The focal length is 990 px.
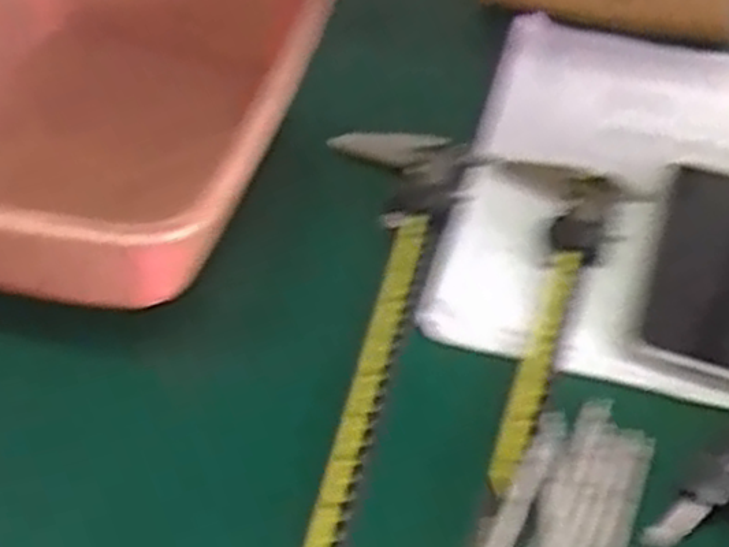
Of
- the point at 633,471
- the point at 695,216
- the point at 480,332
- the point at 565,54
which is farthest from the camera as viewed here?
the point at 695,216

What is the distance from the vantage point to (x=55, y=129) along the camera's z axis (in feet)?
1.835

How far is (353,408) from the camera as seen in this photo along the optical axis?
0.448 meters

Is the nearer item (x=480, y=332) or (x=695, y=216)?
(x=480, y=332)

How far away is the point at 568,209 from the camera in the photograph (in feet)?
1.796

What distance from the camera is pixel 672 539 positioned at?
416 mm

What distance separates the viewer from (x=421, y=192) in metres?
0.545

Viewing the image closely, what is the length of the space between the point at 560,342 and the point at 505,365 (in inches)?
1.21

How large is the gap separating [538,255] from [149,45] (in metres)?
0.260

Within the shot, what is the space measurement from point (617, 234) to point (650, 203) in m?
0.042

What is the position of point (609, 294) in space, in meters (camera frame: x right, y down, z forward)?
(0.124, 0.011, 0.519)

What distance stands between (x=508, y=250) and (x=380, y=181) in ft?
0.267

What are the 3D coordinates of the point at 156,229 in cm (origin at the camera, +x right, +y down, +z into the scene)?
(-8.7, -1.9, 40.9)

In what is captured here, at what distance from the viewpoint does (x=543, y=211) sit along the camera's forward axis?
55.3 cm

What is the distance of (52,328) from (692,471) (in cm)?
30.3

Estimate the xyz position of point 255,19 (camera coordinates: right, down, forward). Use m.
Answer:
(-0.064, -0.148, 0.585)

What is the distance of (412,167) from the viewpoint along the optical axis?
56.3 cm

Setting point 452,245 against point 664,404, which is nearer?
point 664,404

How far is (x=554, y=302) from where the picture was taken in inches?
20.24

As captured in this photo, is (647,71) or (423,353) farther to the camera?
(647,71)

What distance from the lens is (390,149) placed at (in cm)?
57.7

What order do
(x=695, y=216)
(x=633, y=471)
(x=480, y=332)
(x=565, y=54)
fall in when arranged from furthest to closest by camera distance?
(x=695, y=216) > (x=565, y=54) > (x=480, y=332) > (x=633, y=471)
